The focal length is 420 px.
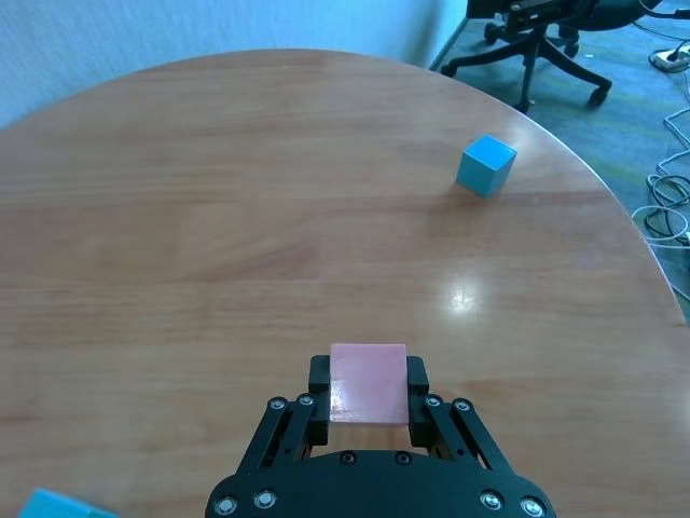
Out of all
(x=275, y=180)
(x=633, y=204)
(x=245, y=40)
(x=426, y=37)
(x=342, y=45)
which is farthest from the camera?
(x=426, y=37)

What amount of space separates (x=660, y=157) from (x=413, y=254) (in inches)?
63.77

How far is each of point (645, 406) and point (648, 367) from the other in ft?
0.08

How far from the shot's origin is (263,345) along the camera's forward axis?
0.27m

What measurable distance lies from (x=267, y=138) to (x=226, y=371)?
0.22 m

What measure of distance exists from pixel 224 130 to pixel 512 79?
5.644 feet

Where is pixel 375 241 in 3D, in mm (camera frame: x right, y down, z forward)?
(26, -16, 313)

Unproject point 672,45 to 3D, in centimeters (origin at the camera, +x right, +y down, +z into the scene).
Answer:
(147.6, -96.6, 186.8)

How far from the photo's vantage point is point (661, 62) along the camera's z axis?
5.792 ft

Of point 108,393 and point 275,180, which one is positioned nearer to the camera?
point 108,393

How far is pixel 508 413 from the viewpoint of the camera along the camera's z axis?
239mm

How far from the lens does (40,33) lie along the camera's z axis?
0.40 metres

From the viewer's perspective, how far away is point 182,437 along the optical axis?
235 millimetres

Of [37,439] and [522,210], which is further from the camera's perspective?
[522,210]

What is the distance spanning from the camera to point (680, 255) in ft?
4.04

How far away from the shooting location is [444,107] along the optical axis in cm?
40.4

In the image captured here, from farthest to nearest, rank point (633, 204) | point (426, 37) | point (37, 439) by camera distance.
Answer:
1. point (426, 37)
2. point (633, 204)
3. point (37, 439)

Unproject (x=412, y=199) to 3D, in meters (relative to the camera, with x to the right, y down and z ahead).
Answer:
(0.057, -0.051, 0.336)

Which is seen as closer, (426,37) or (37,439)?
(37,439)

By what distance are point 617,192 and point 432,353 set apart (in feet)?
4.70

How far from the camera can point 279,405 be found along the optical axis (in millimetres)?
145

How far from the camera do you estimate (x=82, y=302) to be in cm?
28.8

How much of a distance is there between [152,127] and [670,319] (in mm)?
441
